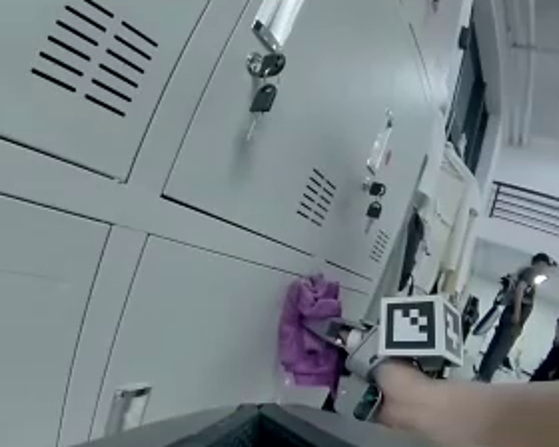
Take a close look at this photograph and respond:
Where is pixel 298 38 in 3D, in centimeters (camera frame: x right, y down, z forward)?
(2.1, -19.3, 29.5)

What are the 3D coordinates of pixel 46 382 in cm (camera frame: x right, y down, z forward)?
(-17.8, 11.9, 17.3)

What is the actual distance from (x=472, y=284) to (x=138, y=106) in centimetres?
704.6

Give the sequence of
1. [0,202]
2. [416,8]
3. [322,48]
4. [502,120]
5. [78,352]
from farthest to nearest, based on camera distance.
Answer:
[502,120] > [416,8] > [322,48] > [78,352] > [0,202]

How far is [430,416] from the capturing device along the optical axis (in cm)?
25.2

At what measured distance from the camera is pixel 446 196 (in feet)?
4.560

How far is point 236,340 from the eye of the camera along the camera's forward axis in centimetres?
33.8

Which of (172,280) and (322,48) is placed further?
(322,48)

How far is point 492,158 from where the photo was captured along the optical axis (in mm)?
4735

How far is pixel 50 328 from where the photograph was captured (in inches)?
6.80

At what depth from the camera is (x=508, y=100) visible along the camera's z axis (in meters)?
4.430

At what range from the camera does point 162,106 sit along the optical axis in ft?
0.680

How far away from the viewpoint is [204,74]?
0.226m

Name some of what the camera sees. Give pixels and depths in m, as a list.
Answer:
- cloth (308, 340): 0.380 m

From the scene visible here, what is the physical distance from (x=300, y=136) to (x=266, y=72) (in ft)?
0.333

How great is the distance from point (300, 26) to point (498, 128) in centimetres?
605.6

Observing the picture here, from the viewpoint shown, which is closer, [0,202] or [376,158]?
[0,202]

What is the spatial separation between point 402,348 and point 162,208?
26.3 centimetres
